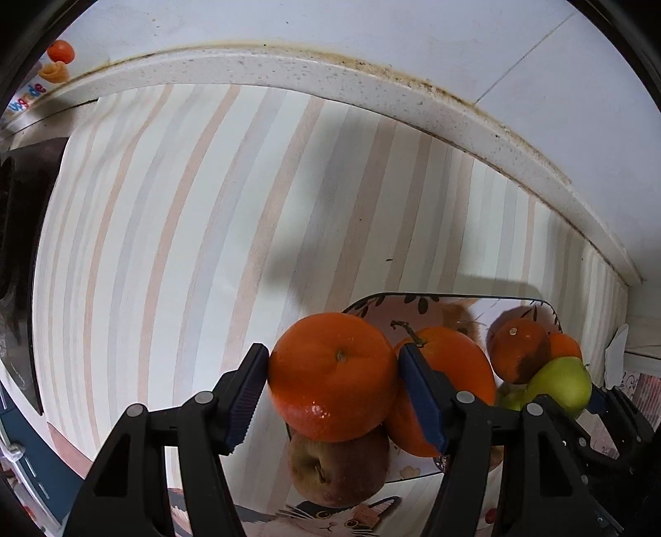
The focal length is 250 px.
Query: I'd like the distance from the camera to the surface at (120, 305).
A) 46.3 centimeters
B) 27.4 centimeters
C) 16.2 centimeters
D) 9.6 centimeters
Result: C
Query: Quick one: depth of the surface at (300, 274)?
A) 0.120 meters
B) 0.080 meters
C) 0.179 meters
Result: C
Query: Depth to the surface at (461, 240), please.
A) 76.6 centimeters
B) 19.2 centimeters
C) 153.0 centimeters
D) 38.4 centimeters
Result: B
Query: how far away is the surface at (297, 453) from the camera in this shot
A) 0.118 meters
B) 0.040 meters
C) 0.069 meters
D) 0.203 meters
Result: A
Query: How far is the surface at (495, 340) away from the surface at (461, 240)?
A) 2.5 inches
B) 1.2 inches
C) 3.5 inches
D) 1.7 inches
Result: C
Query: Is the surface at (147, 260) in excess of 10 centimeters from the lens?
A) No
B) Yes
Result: B
